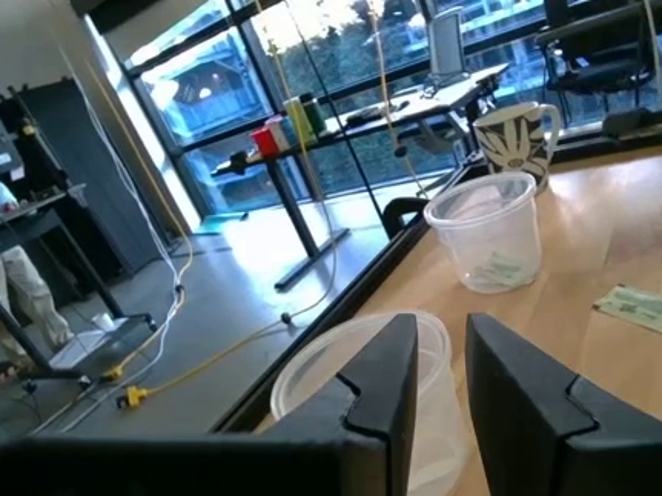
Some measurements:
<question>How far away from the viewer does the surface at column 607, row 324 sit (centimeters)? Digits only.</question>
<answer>34.3</answer>
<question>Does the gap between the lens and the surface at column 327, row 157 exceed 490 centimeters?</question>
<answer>no</answer>
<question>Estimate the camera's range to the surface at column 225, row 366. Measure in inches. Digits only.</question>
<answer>99.1</answer>
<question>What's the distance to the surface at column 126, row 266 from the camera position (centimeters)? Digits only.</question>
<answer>445.1</answer>
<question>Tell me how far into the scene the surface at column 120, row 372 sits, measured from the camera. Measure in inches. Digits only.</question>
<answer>117.5</answer>
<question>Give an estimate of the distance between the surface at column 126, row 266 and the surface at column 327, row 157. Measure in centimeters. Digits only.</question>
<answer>199.9</answer>
